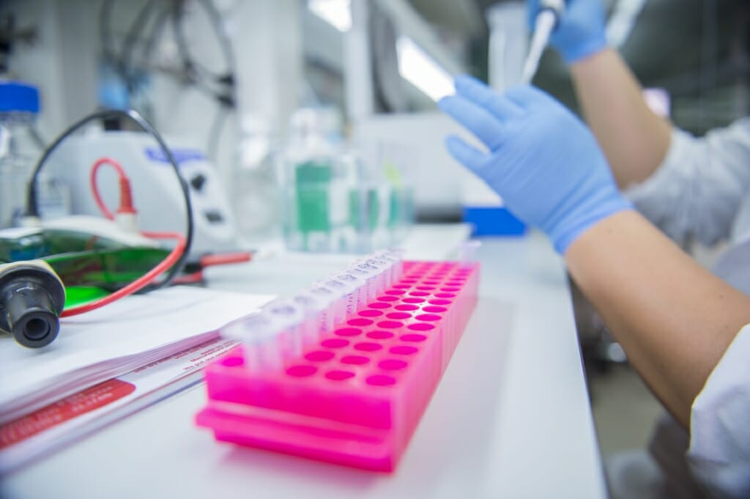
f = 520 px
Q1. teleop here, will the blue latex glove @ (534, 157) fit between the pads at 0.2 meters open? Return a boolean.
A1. True

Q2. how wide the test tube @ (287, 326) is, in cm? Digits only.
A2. 1.3

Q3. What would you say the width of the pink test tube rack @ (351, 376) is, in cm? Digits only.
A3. 5.8

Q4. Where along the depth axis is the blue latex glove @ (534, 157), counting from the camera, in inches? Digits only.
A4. 16.4

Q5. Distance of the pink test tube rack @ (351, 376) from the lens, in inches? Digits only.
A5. 8.4

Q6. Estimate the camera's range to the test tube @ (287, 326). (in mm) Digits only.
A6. 214

